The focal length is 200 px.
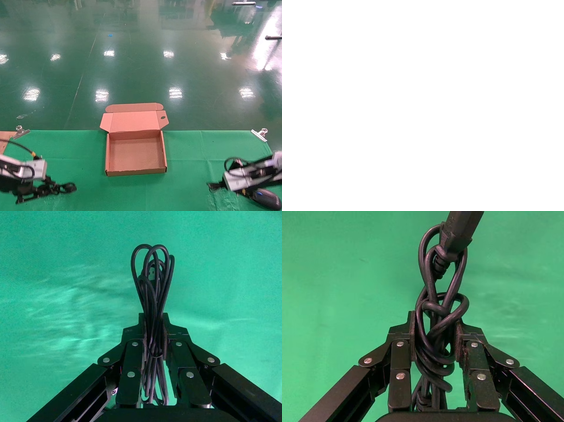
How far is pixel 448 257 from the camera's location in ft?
0.445

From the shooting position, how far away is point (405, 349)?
11.4 cm

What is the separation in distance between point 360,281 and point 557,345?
24.4 centimetres

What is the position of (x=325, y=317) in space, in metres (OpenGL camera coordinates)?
(-0.127, -0.002, -0.261)

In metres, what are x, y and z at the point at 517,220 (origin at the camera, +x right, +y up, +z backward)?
(0.101, 0.102, -0.215)

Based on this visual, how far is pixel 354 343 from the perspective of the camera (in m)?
0.263

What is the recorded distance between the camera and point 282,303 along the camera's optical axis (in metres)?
0.265

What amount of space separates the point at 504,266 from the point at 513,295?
0.111 ft

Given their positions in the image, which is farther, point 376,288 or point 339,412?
point 376,288

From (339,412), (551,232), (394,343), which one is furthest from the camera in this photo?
(551,232)

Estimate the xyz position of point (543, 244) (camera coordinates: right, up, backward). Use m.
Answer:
(0.129, 0.078, -0.217)

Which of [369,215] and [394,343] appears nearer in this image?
[394,343]

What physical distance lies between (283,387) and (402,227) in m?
0.277

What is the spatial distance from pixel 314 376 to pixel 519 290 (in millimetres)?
287

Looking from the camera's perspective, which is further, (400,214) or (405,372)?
(400,214)

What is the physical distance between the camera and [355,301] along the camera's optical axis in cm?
25.3

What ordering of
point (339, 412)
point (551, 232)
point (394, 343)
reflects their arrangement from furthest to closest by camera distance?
1. point (551, 232)
2. point (394, 343)
3. point (339, 412)

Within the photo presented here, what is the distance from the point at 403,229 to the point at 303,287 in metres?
0.147

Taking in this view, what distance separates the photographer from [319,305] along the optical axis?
0.259 metres

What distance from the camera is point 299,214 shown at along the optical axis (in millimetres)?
243

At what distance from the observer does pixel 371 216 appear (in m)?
0.234

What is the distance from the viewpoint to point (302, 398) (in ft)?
0.950
